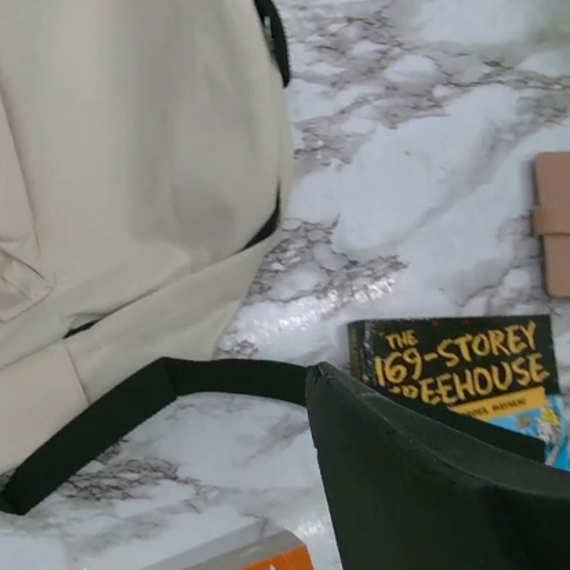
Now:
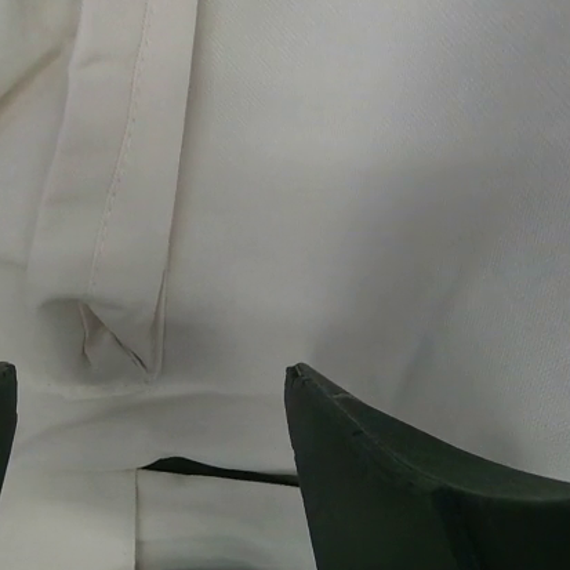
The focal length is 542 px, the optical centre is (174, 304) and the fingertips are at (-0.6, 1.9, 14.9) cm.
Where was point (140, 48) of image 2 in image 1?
out of view
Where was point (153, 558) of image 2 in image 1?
[93, 385]
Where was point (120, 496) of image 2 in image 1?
[61, 359]
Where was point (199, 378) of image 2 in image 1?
[77, 274]
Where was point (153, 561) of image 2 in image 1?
[94, 386]
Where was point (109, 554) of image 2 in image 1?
[68, 394]
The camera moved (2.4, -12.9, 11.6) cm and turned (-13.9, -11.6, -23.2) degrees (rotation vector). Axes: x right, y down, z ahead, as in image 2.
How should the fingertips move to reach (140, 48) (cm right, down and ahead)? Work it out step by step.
Same point in image 1: out of view, so can't triangulate
Depth by eye: about 16.1 cm
Right of the camera = (x - centre x) * depth / focal length = (140 - 174) * 16.1 / 542 = -1.0 cm
Down from the camera = (y - centre y) * depth / focal length = (48 - 304) * 16.1 / 542 = -7.6 cm
Offset = (right, down, depth) - fingertips = (-1.0, -7.6, 16.1) - (-0.6, 1.9, 14.9) = (-0.4, -9.5, 1.2) cm
Would closing now pinch that exact spot? no
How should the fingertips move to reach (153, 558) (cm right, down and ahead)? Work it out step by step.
Same point in image 1: (93, 385)
Lens distortion: small
Without the rotation = (93, 385) rotated by (13.9, 11.6, 23.2) degrees = (202, 240)
Parallax in y = 240 - 558 = -318 px
Pixels from centre = 240 - 304 = -64 px
Depth = (focal length * move down - pixels from centre * move ahead) / parallax = (542 * (-12.9) - (-64) * 11.6) / (-318) = (-6991.8 - (-742.4)) / (-318) = -6249.4 / (-318) = 19.7 cm
Right of the camera = (x - centre x) * depth / focal length = (153 - 174) * 19.7 / 542 = -0.8 cm
Down from the camera = (y - centre y) * depth / focal length = (558 - 304) * 19.7 / 542 = 9.2 cm
Offset = (right, down, depth) - fingertips = (-0.8, 9.2, 19.7) - (-0.6, 1.9, 14.9) = (-0.2, 7.3, 4.8) cm
Would closing now pinch that exact spot? no
